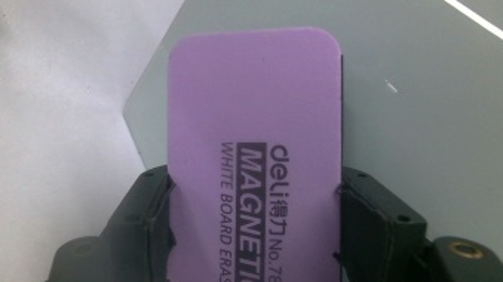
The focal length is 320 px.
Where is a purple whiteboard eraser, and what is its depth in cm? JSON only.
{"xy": [254, 82], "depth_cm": 8.3}
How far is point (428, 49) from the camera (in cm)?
9.5
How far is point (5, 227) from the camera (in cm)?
14.9
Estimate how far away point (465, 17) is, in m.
0.088
